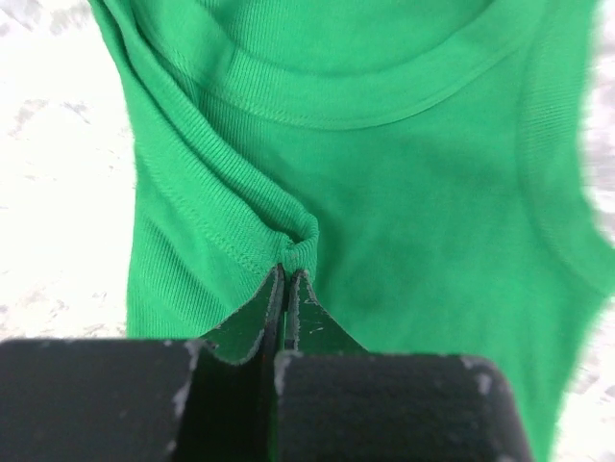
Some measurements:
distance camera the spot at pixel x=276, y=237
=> 16.9 centimetres
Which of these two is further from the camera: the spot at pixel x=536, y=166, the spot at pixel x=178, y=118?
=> the spot at pixel x=536, y=166
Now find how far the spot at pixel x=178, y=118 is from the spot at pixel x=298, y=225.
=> 7.1 centimetres
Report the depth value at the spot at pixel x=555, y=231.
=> 19.9 centimetres
